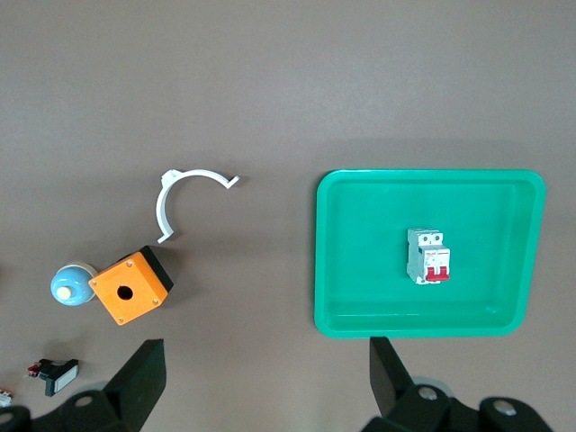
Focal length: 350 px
What is the direct line distance between the breaker at x=428, y=256 and the spot at x=147, y=288? Tell me briefly.

It's about 38.8 cm.

depth from camera for the green tray at x=360, y=252
Tell me briefly.

The depth is 53.9 cm.

Need depth of the spot at x=174, y=278 from the camera. Tell me briefly.

Around 54.1 cm.

